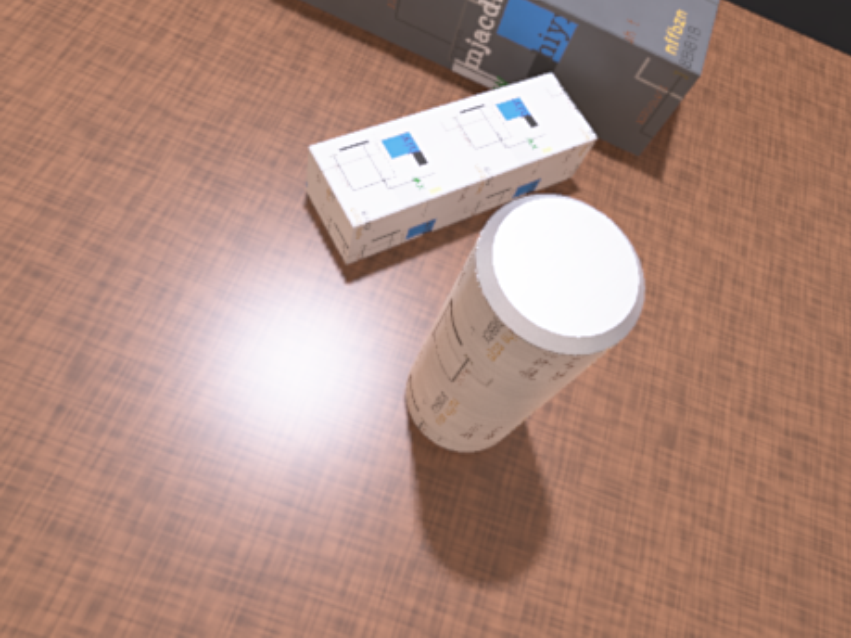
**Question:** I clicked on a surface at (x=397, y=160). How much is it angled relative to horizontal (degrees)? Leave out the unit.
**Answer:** 0

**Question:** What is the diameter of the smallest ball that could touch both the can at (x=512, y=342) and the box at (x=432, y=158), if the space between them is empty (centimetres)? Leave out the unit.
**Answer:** 5

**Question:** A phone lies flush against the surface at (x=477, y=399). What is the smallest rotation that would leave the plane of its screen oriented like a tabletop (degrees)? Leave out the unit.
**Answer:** 90

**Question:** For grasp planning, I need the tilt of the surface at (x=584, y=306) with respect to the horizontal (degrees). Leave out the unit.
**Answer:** 0

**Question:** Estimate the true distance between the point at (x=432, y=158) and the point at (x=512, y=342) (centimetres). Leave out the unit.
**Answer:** 15

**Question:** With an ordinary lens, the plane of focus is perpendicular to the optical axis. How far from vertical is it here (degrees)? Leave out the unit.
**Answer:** 65

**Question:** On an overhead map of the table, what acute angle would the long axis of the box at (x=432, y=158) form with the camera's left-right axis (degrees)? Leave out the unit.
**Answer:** 29

